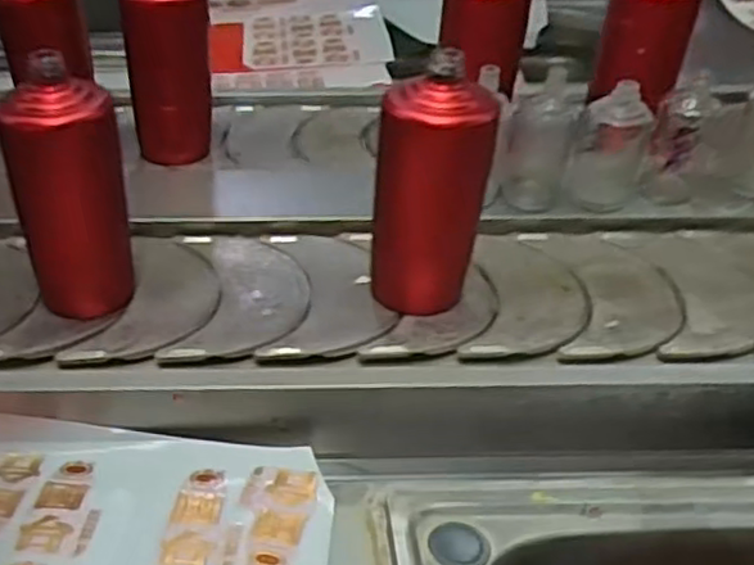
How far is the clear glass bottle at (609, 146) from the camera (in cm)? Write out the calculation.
Opposite edges: (631, 80), (593, 211)
Real size ≈ 12.5 cm
Size in pixels = √((631 - 593)² + (211 - 80)²) = 136 px
Focal length ≈ 830 px
Distance = focal length × real size / size in pixels = 830 × 12.5 / 136 = 76.3 cm
